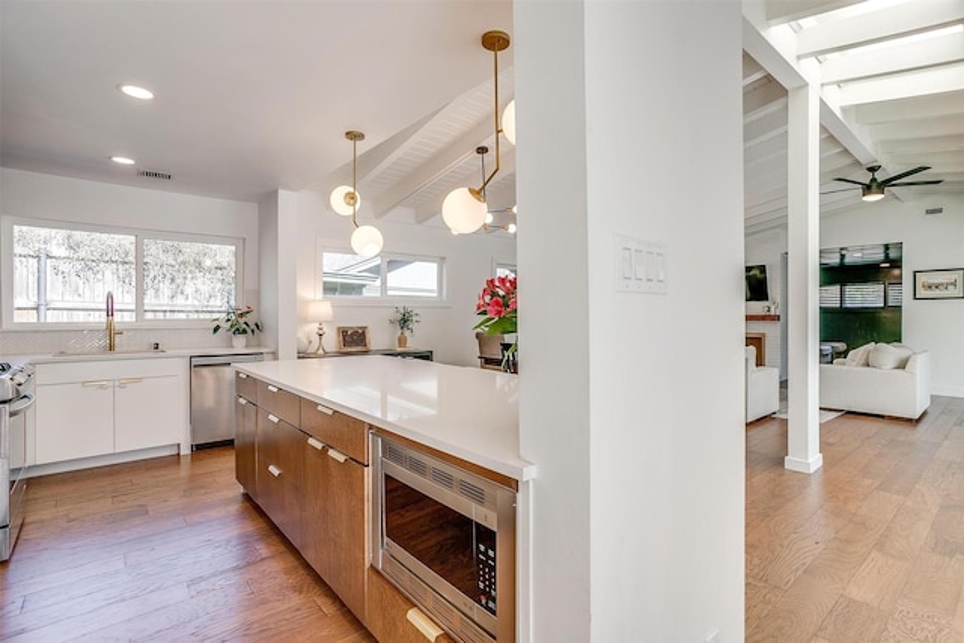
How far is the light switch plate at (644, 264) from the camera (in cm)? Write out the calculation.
Edges: (640, 239), (640, 293)
Real size ≈ 11.7 cm
Apparent size = 293 - 239 = 54 px
Focal length ≈ 470 px
Depth = focal length × real size / apparent size = 470 × 11.7 / 54 = 101.8 cm
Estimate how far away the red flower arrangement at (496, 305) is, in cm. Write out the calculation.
Edges: (496, 275), (496, 334)
Real size ≈ 18.3 cm
Apparent size = 334 - 275 = 59 px
Depth = focal length × real size / apparent size = 470 × 18.3 / 59 = 145.8 cm
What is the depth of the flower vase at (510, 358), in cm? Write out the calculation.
Edges: (509, 343), (509, 373)
Real size ≈ 11.3 cm
Apparent size = 373 - 343 = 30 px
Depth = focal length × real size / apparent size = 470 × 11.3 / 30 = 177.0 cm
